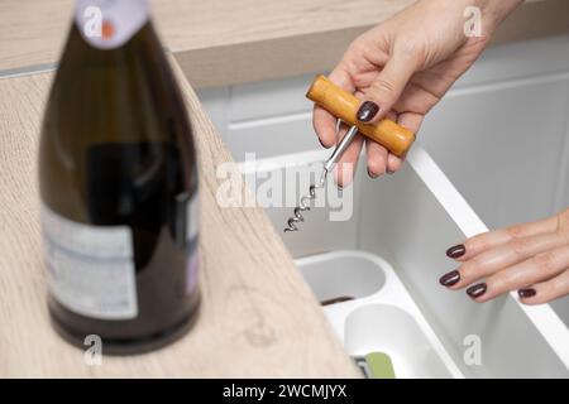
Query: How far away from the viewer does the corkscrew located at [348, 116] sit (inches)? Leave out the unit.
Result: 33.7
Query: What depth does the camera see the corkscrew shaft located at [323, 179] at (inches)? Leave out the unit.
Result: 34.1
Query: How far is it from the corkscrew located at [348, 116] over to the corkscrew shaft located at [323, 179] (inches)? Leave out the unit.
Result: 1.8
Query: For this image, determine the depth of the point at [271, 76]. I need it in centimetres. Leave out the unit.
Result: 95.8
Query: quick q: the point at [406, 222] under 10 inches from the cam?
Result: No
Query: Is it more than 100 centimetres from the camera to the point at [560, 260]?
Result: No
